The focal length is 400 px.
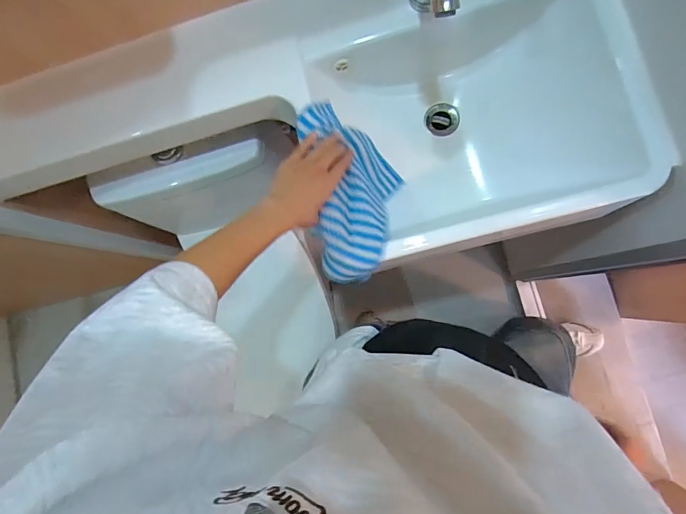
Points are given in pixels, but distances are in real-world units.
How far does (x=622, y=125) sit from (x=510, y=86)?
18.2cm

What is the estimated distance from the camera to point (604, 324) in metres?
1.211

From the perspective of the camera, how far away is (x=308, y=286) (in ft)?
3.143

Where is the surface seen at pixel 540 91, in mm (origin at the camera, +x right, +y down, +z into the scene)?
(304, -255, 614)

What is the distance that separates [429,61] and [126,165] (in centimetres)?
57.2

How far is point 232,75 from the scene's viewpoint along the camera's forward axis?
2.199ft

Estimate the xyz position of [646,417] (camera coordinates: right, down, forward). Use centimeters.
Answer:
(88.4, 46.9, 116.1)

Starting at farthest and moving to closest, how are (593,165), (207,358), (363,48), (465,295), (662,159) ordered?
(465,295), (363,48), (593,165), (662,159), (207,358)

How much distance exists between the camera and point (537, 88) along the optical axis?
0.617 metres

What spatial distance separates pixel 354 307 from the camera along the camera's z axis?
1.383 m

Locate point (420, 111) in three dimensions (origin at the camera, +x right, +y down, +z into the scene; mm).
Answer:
(136, -256, 703)

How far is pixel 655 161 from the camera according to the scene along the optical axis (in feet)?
1.633

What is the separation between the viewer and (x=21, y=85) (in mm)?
636

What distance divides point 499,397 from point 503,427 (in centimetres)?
2.7

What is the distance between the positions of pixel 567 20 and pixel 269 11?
441mm

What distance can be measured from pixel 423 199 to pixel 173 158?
471mm

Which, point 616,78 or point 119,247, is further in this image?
point 119,247

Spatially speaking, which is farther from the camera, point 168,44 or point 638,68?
point 168,44

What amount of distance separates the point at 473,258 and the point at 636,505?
1.139m

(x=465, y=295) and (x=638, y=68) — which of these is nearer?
(x=638, y=68)

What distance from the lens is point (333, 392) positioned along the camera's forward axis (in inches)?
16.72

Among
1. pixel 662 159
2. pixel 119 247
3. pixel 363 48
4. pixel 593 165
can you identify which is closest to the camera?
pixel 662 159

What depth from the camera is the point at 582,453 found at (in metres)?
0.277
